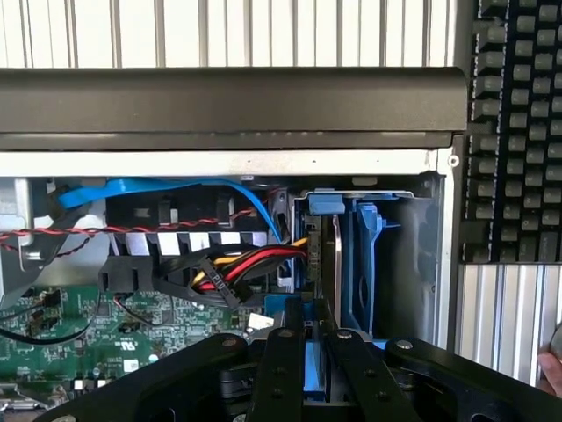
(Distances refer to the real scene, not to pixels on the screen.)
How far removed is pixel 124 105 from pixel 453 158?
0.145 meters

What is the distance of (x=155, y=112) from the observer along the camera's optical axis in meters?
0.147

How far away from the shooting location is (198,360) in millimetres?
92

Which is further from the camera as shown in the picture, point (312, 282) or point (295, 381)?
point (312, 282)

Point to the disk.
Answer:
(314, 374)

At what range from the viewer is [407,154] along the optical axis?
0.151m

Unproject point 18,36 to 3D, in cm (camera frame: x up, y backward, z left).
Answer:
(16.2, -31.0, 23.8)

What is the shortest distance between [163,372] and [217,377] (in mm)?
16

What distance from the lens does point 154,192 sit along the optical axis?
216mm

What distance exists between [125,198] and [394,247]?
0.567ft

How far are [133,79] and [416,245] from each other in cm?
16.8

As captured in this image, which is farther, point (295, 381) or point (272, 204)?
point (272, 204)

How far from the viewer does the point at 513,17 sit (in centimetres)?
28.1

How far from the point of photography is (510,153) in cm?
29.2

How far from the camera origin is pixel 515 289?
33.8 cm

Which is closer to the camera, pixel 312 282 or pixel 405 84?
pixel 405 84

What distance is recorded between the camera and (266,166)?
0.151 meters

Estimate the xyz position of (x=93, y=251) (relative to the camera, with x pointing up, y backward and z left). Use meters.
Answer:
(-0.033, -0.318, 0.173)
